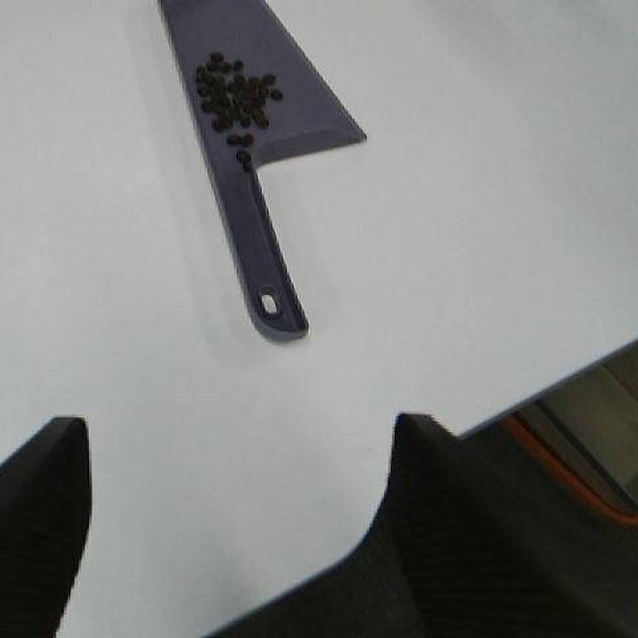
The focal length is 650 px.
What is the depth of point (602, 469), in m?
0.808
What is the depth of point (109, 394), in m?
0.377
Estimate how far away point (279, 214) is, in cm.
43.9
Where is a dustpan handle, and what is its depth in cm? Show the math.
Pixel: (266, 259)
Endpoints: (235, 263), (279, 248)
Size in the image = sqrt((279 - 235)^2 + (263 - 248)^2) = 46 px
True size: about 3.0 cm
Distance = focal length * true size / size in the image = 650 * 3.0 / 46 = 42.4 cm
